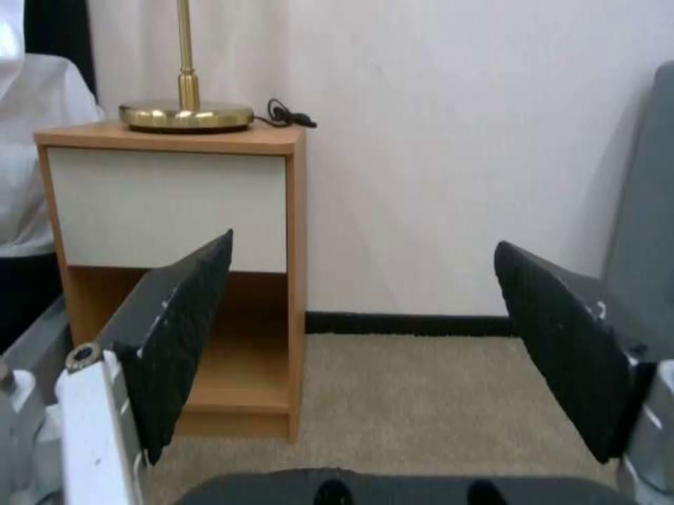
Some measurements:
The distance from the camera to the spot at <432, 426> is 72.2cm.
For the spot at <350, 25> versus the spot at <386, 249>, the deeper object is the spot at <386, 249>.
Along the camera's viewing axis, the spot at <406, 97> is 82.9cm out.
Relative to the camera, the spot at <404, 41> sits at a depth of 79.9cm.
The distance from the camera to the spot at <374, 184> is 87.8cm.
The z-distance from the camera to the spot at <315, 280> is 94.2cm.
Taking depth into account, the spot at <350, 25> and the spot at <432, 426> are 69.7cm apart.
